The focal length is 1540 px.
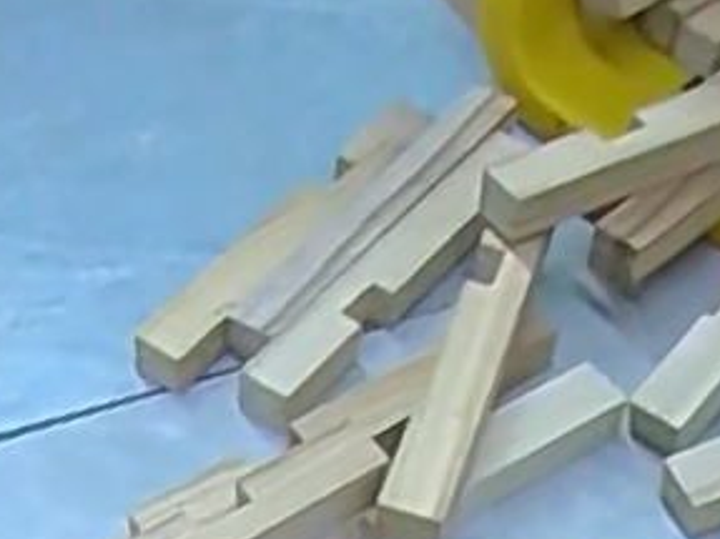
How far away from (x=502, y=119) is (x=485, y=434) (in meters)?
0.159

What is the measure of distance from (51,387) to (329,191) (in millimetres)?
120

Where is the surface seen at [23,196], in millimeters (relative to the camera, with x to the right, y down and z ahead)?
(-122, -27, 551)

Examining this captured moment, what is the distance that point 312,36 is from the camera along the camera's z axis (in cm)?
63.3

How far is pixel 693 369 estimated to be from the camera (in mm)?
480

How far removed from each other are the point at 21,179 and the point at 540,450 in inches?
8.58

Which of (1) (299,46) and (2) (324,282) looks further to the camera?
(1) (299,46)

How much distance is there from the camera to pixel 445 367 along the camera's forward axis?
45.6cm

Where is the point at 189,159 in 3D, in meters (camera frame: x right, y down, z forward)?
(-0.064, -0.042, 0.577)

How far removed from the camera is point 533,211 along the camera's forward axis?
492 millimetres

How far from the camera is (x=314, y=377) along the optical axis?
0.478m

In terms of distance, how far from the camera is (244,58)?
62.9 cm

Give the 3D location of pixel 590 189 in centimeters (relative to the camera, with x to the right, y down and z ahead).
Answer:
(7.2, -2.5, 50.0)

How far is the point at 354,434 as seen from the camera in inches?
17.32

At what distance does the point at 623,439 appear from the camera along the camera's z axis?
0.482 metres

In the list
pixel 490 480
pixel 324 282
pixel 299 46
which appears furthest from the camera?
pixel 299 46

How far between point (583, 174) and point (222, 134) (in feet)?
0.510

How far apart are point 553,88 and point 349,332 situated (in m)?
0.163

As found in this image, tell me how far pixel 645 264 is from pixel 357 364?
97 millimetres

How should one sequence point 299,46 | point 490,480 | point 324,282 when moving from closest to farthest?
point 490,480, point 324,282, point 299,46

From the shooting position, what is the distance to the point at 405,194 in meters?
0.539

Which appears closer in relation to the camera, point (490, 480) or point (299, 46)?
point (490, 480)
